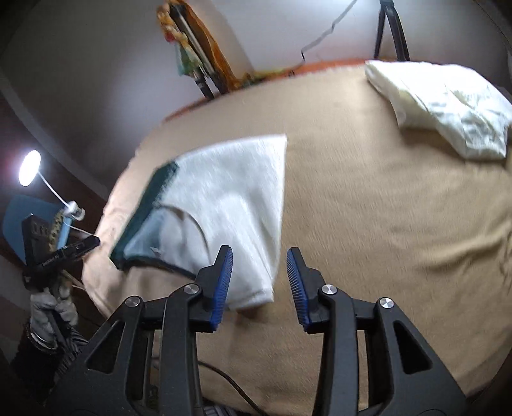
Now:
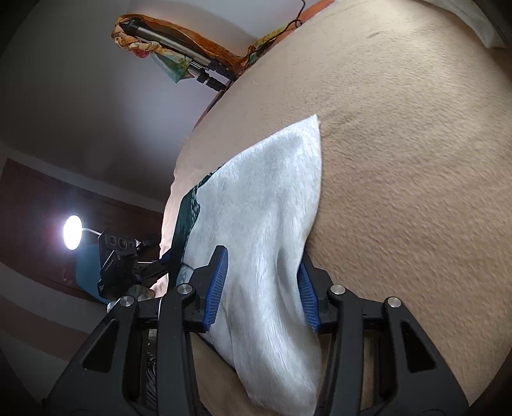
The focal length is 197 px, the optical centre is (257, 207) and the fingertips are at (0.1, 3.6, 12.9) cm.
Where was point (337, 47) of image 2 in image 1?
[312, 102]
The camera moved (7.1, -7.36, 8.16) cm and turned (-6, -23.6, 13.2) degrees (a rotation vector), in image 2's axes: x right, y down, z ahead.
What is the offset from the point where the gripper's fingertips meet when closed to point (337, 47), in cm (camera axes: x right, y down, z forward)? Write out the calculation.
Same point in image 1: (312, 102)
Lens distortion: too large to triangulate
Estimated depth ≈ 12.1 cm
Right of the camera ≈ 7.2 cm
Down from the camera ≈ -14.2 cm
Offset = (right, down, depth) − fingertips = (7.2, -14.2, 12.1) − (0.1, 3.6, 12.9) = (7.1, -17.8, -0.8) cm
Between the fingers? no
